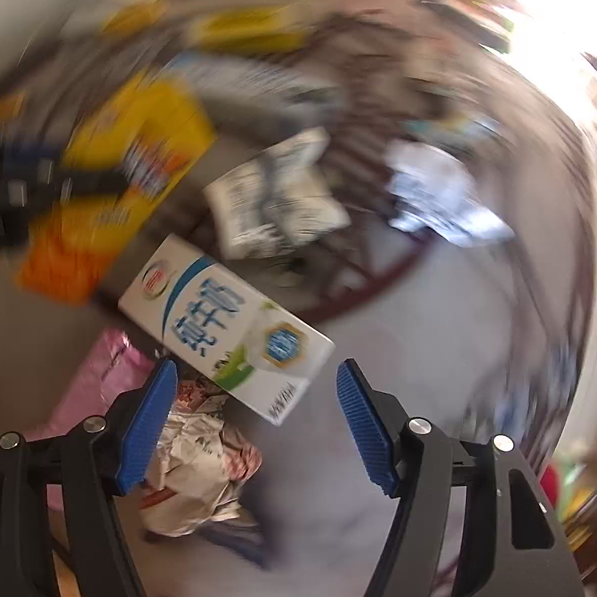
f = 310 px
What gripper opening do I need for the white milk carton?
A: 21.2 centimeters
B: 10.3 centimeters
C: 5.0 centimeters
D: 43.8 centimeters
C

